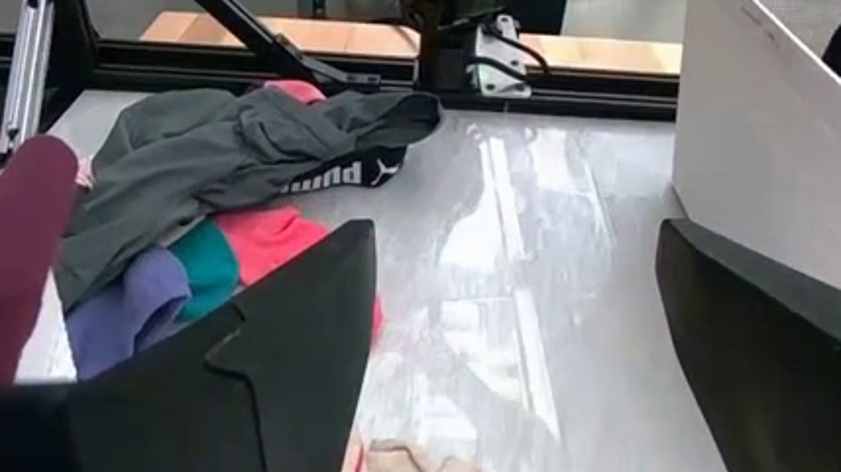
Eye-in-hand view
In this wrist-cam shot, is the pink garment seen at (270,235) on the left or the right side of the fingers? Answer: Left.
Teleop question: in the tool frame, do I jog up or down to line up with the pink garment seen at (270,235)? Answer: Down.
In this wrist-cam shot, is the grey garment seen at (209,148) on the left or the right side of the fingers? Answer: Left.
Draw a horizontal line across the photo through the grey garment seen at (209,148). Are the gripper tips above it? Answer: No.
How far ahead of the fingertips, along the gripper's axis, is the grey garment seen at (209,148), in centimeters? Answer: 33.9 cm.
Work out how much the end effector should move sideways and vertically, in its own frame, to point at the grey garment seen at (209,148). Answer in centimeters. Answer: Left: 19.4 cm and down: 11.1 cm.
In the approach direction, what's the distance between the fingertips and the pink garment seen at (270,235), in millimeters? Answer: 313 mm.
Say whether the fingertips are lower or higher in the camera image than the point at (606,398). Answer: Higher.
